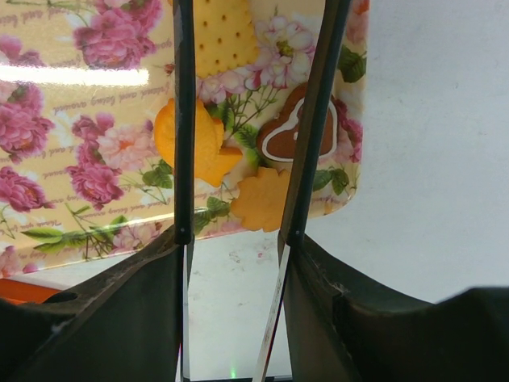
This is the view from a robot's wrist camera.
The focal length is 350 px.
A graduated filter darkens the photo progressively toward its top edge. Which of the pale yellow biscuit or the yellow cookie at (x=260, y=200) gets darkened more?
A) the pale yellow biscuit B) the yellow cookie
A
When handing tools across in bottom-to-top image order, which of the dark brown heart cookie at (x=282, y=144) or the pale yellow biscuit passes over first?
A) the dark brown heart cookie B) the pale yellow biscuit
A
